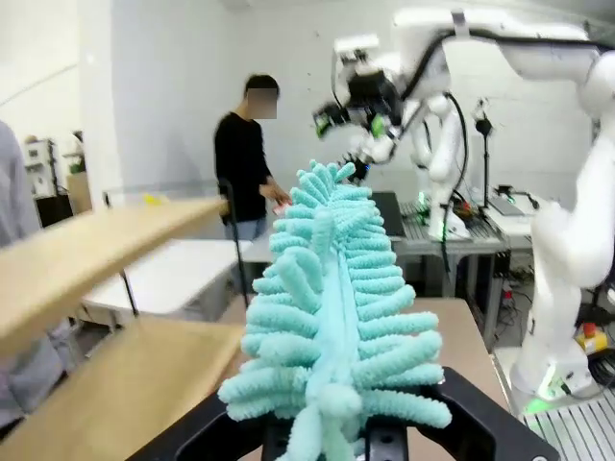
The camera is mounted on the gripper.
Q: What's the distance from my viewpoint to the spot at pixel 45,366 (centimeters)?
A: 53.0 cm
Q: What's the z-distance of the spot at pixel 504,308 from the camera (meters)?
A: 2.288 m
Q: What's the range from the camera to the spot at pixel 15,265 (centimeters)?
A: 21.5 cm
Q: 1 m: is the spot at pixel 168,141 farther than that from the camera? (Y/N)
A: Y
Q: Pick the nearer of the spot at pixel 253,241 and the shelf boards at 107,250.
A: the shelf boards at 107,250
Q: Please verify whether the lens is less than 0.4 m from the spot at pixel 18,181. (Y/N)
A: N
